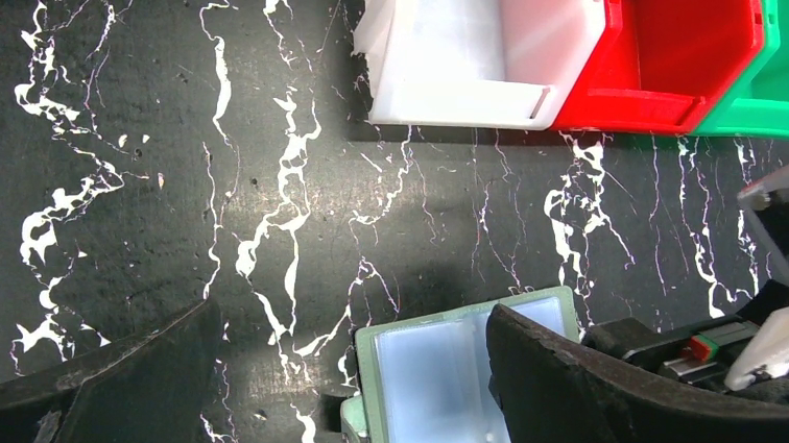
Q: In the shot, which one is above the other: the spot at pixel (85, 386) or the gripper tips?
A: The gripper tips
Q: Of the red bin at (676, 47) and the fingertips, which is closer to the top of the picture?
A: The red bin at (676, 47)
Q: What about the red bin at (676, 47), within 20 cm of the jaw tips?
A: No
